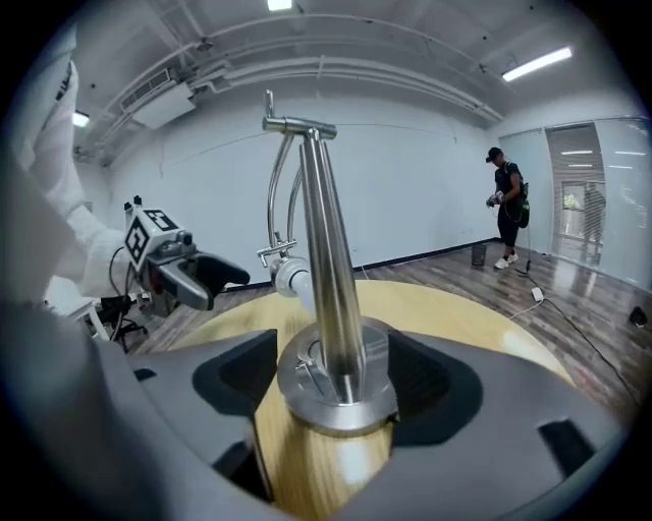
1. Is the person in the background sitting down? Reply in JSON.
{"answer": "no"}
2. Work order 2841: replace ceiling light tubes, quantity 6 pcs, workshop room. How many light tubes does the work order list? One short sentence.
The work order lists 6 pcs.
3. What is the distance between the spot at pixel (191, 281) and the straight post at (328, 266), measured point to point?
Roughly 0.5 feet
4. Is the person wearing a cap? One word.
Yes
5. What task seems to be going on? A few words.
Gripping a metal stand
